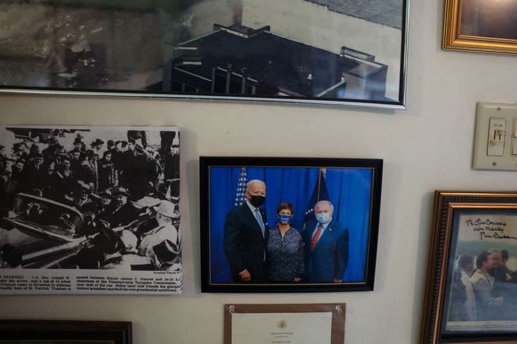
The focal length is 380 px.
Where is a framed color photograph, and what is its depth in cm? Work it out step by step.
Position in the image: (289, 224)
Endpoints: (201, 226), (378, 221)
Size in the image = sqrt((378 - 201)^2 + (226 - 221)^2) = 177 px
Actual size: about 28.5 cm
Depth = focal length * actual size / size in the image = 380 * 28.5 / 177 = 61.2 cm
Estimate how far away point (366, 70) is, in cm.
59.7
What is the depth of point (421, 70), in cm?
61.6
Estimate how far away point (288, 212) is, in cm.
61.1
